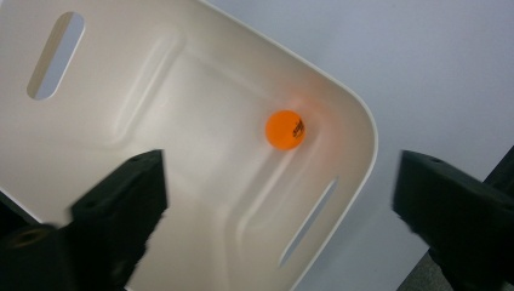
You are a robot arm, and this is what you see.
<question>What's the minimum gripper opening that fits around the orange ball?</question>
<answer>Somewhere near 4.3 centimetres.</answer>
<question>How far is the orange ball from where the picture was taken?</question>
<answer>About 28.9 centimetres.</answer>
